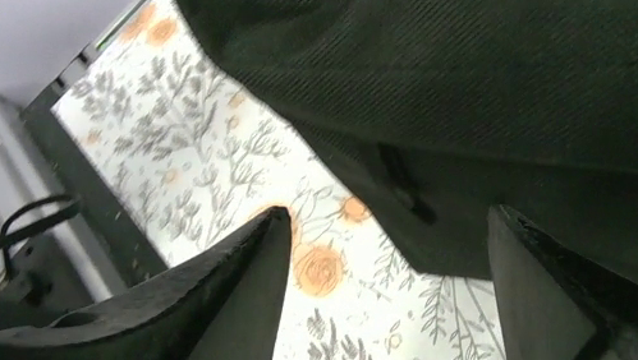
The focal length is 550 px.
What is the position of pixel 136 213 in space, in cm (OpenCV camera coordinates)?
(-11.8, 2.2, 38.1)

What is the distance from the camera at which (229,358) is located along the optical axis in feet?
0.322

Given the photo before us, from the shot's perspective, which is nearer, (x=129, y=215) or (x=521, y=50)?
(x=521, y=50)

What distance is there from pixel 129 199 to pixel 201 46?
0.275 metres

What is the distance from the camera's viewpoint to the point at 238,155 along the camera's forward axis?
357 mm

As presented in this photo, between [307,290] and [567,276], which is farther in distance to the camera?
[307,290]

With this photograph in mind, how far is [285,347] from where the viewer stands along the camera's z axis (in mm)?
288

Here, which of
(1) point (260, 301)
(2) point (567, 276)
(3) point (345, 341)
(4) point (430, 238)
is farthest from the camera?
(3) point (345, 341)

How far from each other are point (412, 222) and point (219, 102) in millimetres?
228

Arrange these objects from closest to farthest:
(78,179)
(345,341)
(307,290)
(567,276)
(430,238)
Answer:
(567,276) < (430,238) < (345,341) < (307,290) < (78,179)

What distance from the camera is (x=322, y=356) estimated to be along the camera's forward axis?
0.276 metres

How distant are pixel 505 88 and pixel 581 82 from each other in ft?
0.046

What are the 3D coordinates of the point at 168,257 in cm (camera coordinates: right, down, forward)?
(-9.0, 4.6, 35.1)

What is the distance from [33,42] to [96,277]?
291 mm

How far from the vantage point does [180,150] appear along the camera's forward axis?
0.385 metres

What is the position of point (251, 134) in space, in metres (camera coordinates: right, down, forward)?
(-0.042, -0.029, 0.359)

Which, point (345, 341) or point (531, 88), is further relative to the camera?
point (345, 341)

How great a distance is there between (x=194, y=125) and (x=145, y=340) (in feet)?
1.086

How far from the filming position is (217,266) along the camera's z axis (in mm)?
102

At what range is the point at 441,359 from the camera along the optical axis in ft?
0.810

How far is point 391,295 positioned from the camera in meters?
0.271

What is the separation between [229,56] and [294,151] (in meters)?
0.204

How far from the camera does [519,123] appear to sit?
10.5cm
